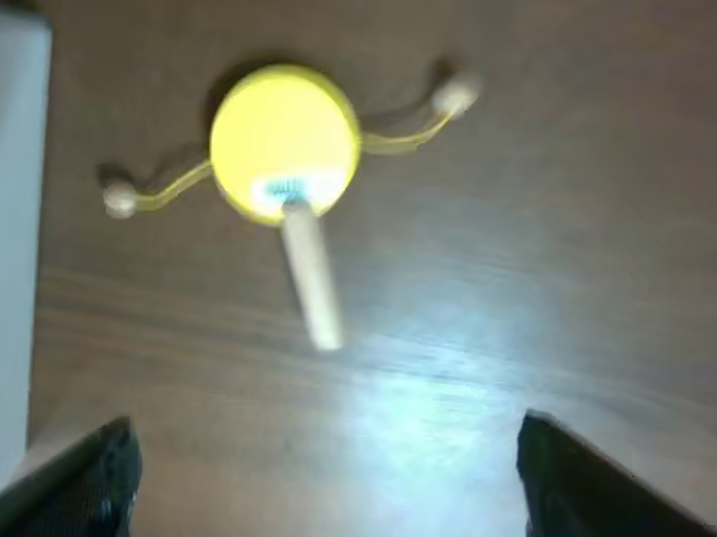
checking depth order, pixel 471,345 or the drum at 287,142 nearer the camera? The closer one is the drum at 287,142.
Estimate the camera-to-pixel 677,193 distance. The camera is 19.4 cm from pixel 677,193.
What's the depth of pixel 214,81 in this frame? Roughly 15.7 cm.
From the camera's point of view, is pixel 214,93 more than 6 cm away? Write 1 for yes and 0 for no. 1
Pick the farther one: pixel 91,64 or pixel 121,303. My answer is pixel 121,303.
